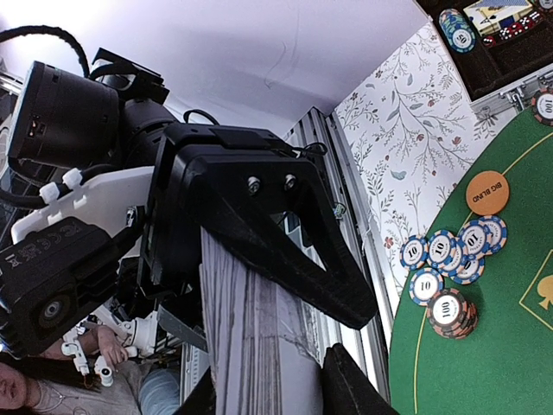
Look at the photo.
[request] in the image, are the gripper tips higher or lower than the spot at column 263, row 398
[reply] Higher.
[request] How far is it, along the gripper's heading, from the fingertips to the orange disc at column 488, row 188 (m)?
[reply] Roughly 0.166 m.
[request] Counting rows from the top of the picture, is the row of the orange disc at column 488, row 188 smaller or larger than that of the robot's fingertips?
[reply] Smaller.
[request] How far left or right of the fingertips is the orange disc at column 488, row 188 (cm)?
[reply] Right 21.1 cm.
